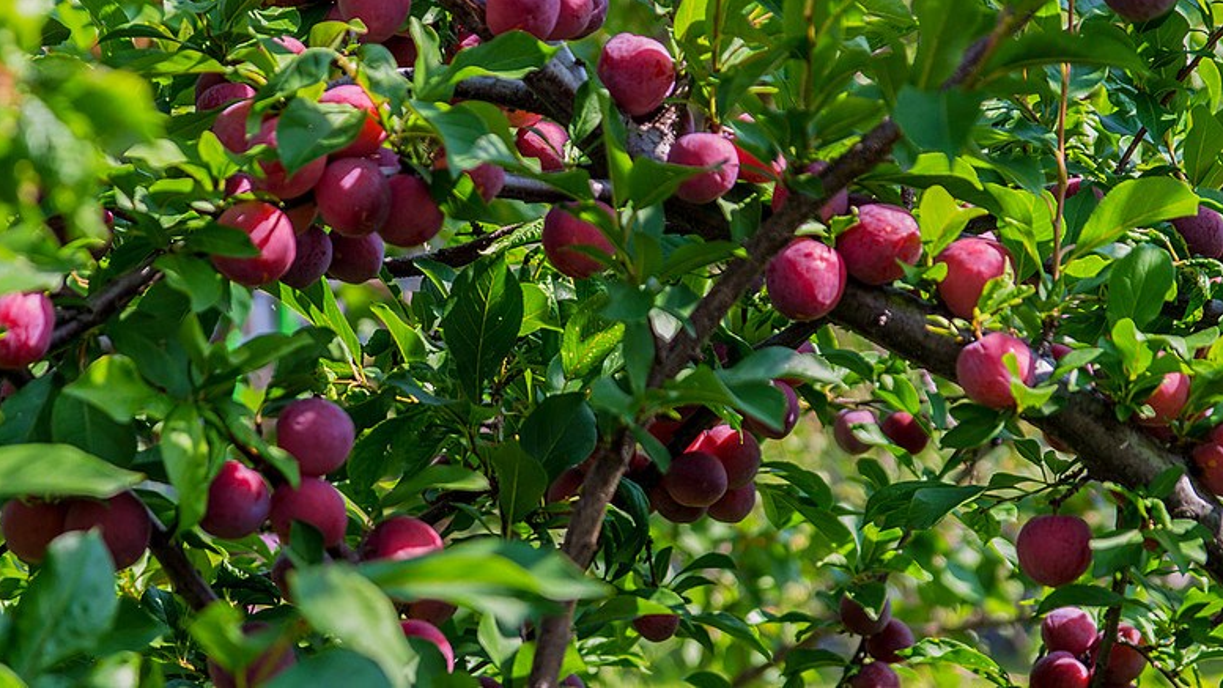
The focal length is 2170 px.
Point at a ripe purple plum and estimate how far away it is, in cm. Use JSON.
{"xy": [880, 244], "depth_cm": 105.9}
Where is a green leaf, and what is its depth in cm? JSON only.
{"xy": [65, 603], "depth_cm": 80.5}
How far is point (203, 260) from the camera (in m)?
0.955
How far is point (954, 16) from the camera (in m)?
0.881
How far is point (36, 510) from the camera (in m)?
0.937
